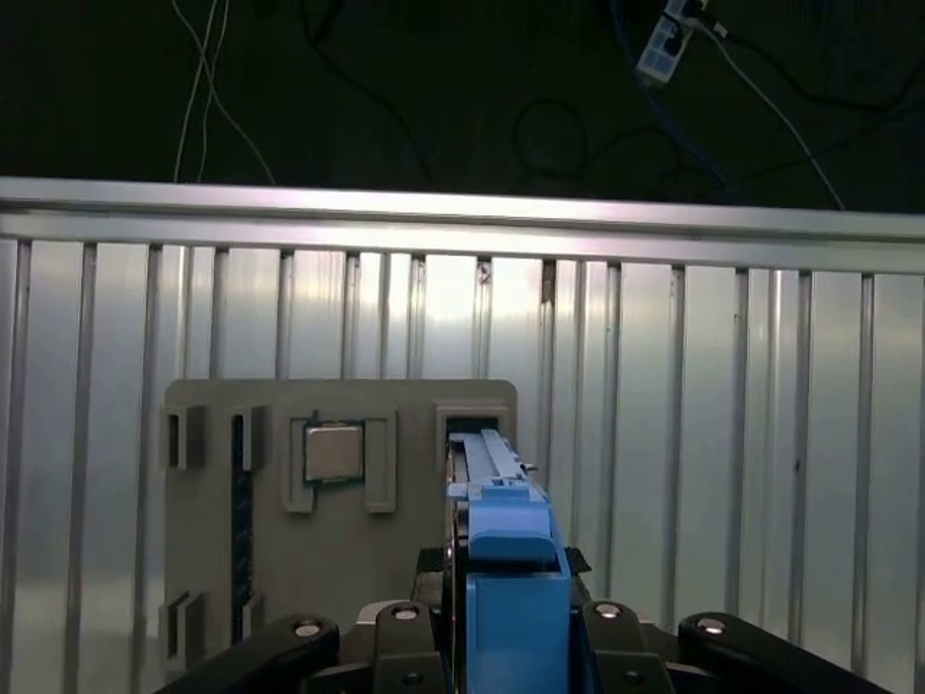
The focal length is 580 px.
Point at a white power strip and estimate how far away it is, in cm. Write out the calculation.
Position in the image: (656, 65)
Edge pixels: (652, 35), (683, 50)
Size in pixels = √((683 - 652)² + (50 - 35)²) = 34 px
Physical size ≈ 7.2 cm
Distance from the camera = focal length · physical size / size in pixels = 580 · 7.2 / 34 = 122.8 cm
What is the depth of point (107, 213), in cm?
34.9
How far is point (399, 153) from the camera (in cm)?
118.3
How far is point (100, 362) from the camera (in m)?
0.35
